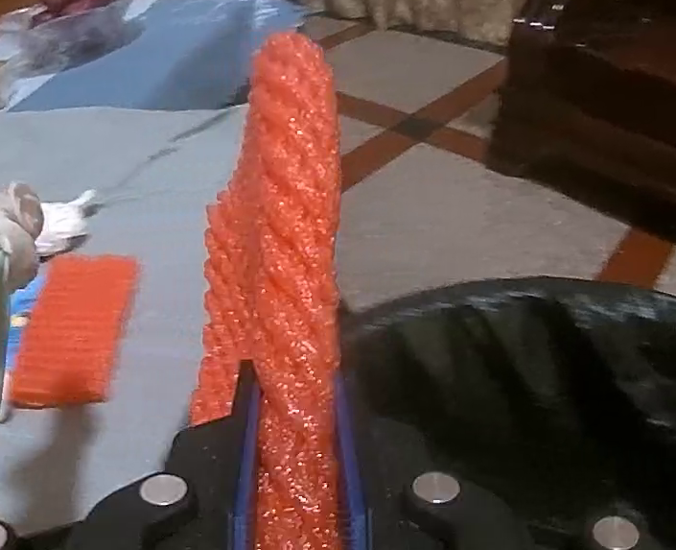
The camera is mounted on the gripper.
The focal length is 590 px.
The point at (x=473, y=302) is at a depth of 0.33 metres.
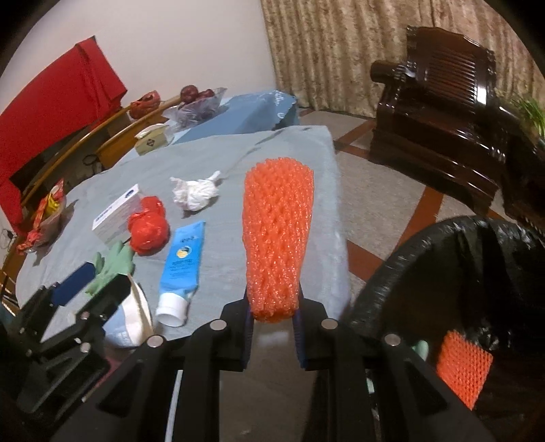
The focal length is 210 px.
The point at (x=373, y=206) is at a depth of 0.89 metres.
